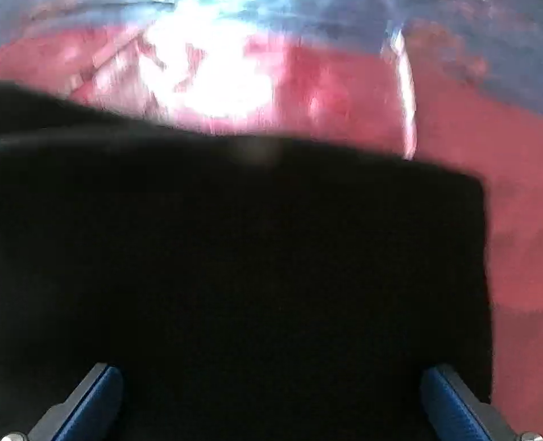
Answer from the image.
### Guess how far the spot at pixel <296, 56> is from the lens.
234 mm

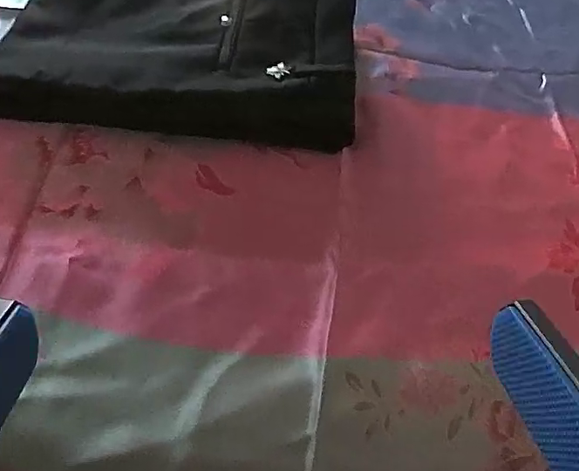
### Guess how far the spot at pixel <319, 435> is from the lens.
293 mm

